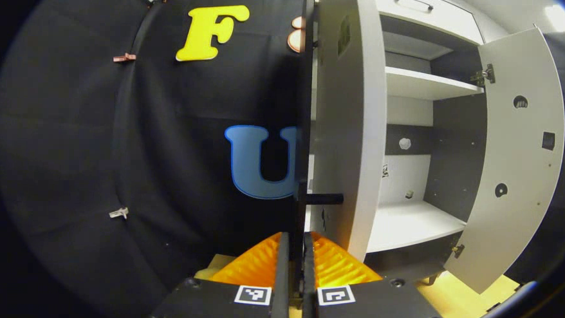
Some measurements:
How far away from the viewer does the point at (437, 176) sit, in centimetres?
8.8 centimetres.

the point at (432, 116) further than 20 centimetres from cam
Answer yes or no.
No.

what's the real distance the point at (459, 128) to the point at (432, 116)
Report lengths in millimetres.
The distance is about 23 millimetres.

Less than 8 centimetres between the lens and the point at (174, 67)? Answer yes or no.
No.

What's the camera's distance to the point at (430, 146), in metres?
Looks like 0.094 metres.

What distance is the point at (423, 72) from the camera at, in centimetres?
Estimated at 8.6 centimetres.

